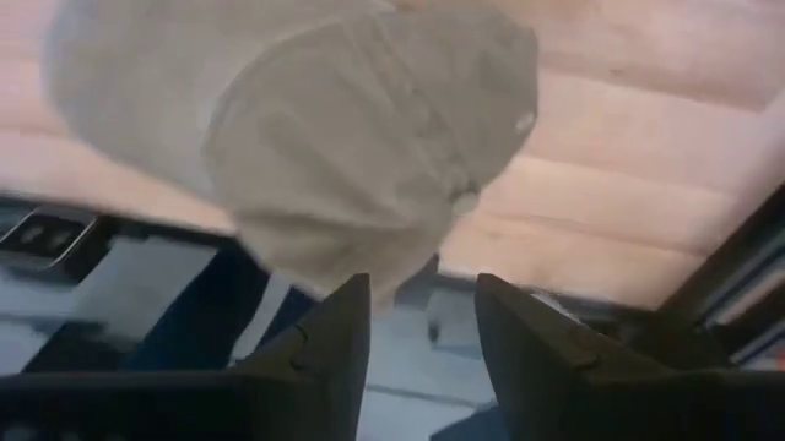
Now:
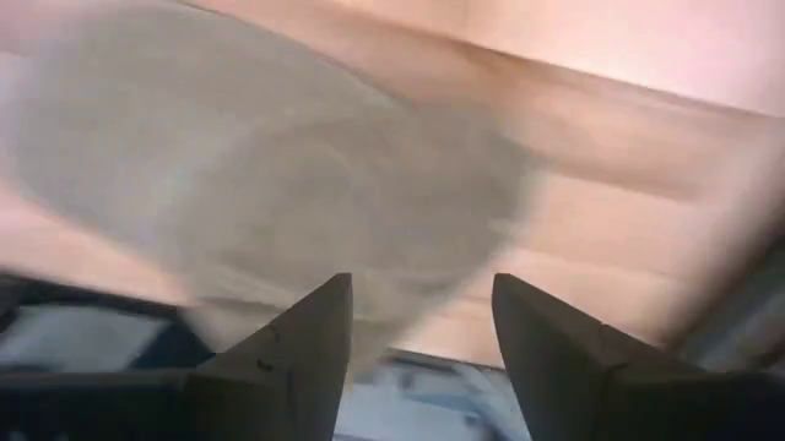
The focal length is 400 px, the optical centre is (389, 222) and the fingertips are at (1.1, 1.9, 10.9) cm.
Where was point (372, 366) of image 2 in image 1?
[411, 286]
